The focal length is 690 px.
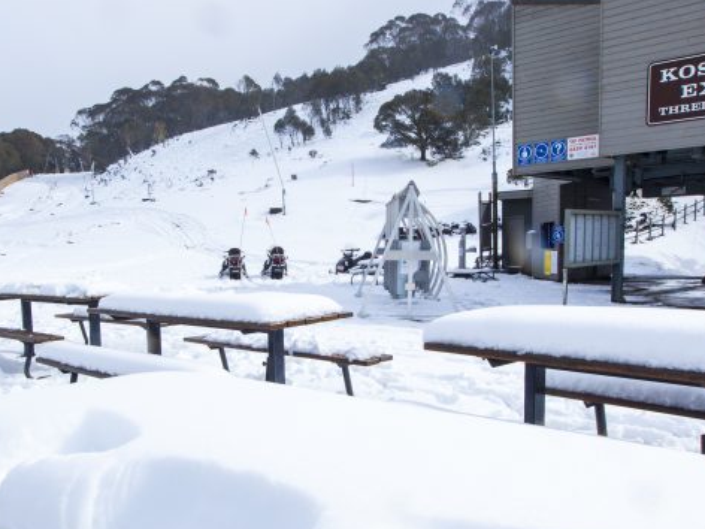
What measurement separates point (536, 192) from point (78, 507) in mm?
20030

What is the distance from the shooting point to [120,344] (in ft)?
29.2

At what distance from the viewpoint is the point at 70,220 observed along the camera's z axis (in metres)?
43.9

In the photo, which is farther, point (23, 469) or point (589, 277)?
point (589, 277)

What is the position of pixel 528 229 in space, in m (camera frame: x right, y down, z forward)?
(4.98, -0.95, 20.61)

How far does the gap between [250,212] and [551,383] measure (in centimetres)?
3893

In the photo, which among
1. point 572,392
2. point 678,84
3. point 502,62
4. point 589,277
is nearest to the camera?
point 572,392

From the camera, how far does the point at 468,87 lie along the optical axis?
6335 cm

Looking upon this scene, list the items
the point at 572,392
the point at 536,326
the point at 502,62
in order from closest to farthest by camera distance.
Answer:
the point at 536,326
the point at 572,392
the point at 502,62

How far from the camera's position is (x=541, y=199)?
20.2 m

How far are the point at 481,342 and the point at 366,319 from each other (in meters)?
7.89

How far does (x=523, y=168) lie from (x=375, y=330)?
6.78 meters

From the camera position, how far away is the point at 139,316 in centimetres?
580

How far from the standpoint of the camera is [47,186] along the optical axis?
7456 cm

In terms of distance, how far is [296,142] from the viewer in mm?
74833

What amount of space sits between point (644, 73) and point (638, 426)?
31.3 feet

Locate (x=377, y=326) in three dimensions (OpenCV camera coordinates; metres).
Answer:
(0.34, 0.96, 10.44)

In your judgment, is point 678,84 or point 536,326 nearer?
point 536,326

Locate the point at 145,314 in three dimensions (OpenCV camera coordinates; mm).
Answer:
(-1702, 416, 5527)

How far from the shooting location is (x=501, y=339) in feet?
11.4

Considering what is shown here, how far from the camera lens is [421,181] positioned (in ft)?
165

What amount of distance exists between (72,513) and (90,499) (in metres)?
0.04

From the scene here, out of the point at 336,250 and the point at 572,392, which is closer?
the point at 572,392
